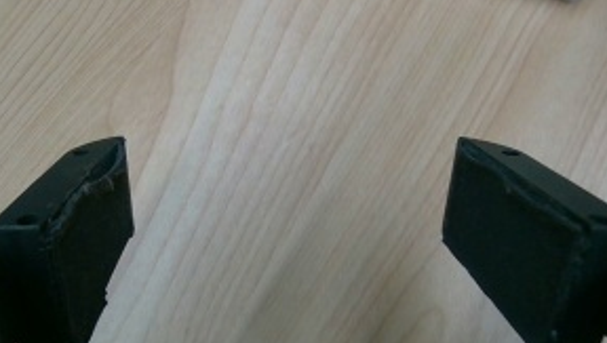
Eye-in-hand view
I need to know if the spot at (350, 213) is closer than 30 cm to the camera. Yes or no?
yes
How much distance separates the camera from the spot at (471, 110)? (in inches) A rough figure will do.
6 in
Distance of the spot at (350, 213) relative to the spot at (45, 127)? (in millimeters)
120 mm
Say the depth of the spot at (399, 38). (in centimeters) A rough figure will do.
16 cm
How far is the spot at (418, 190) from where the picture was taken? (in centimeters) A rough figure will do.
14 cm
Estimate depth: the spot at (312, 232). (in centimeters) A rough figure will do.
14 cm
